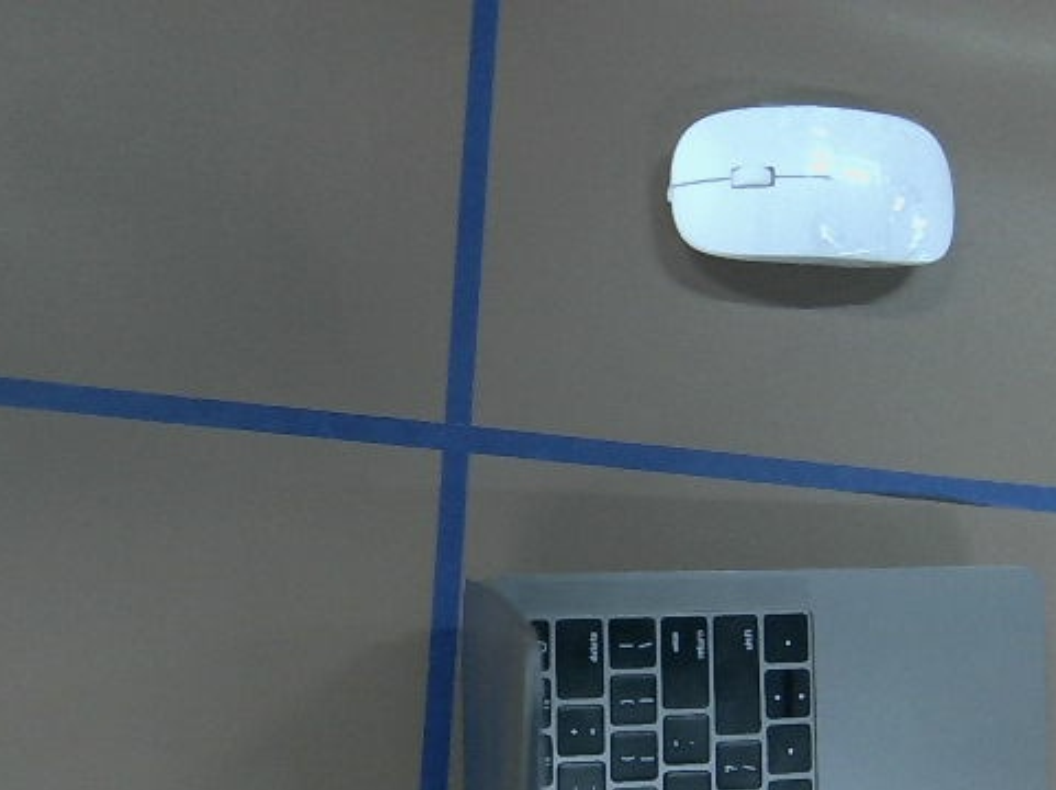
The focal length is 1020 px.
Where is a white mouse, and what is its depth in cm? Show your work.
Location: (782, 185)
Edges: (670, 185), (951, 185)
Span in pixels = 951 − 670 = 281 px
Real span ≈ 10.7 cm
Distance = focal length × real span / span in pixels = 1020 × 10.7 / 281 = 38.8 cm
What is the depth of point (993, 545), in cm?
39.5
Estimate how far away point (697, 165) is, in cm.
37.6
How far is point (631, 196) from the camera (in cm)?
38.8
